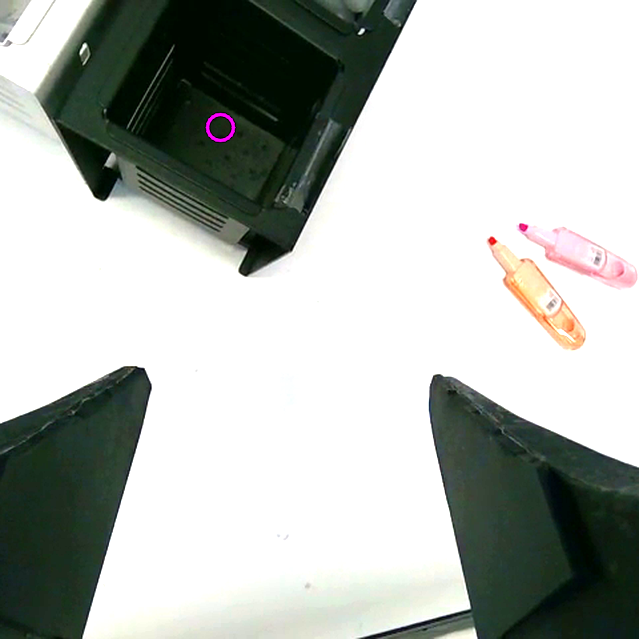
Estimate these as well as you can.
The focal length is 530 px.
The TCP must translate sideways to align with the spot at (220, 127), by 0.049 meters to the left.
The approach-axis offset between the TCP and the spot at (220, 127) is 0.217 meters.
